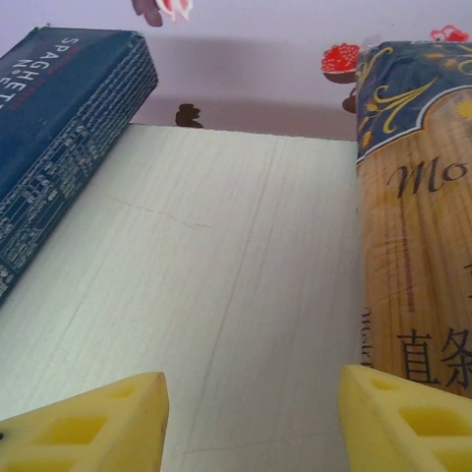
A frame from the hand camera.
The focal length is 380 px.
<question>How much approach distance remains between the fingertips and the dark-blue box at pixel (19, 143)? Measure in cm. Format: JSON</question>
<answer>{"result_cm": 8.0}</answer>
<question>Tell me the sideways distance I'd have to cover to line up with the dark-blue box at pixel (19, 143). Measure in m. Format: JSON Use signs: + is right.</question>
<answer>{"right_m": -0.090}</answer>
